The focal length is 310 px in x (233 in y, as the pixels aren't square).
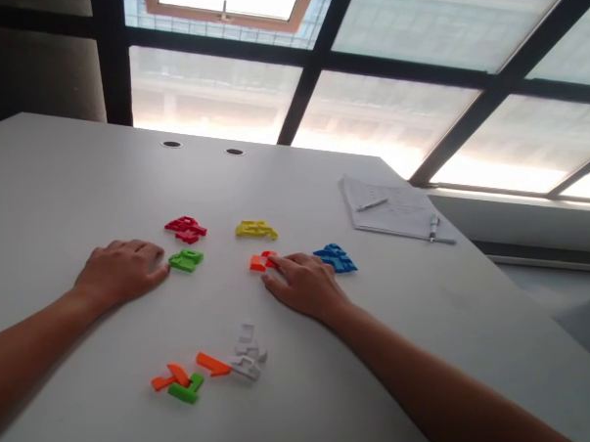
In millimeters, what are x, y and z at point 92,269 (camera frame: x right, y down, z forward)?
(-264, 80, 345)

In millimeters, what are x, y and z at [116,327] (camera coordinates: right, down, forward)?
(-205, 165, 299)

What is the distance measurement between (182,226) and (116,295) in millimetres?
236

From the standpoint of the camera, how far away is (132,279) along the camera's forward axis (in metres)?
0.355

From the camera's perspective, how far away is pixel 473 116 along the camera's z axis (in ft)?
6.357

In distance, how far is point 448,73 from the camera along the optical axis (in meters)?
1.740

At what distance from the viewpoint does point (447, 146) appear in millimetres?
1984

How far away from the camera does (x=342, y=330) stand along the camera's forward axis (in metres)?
0.392

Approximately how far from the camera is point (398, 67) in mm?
1638

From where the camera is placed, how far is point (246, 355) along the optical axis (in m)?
0.326

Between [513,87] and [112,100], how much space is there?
176.4 cm

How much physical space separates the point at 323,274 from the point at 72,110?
1.597m

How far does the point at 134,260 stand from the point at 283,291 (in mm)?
218

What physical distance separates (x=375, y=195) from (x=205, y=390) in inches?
29.62

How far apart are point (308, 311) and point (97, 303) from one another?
0.273 metres

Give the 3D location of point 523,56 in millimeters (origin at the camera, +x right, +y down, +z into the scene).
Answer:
(860, -843, 1755)

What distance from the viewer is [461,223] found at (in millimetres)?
2261

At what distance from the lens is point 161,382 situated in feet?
0.856
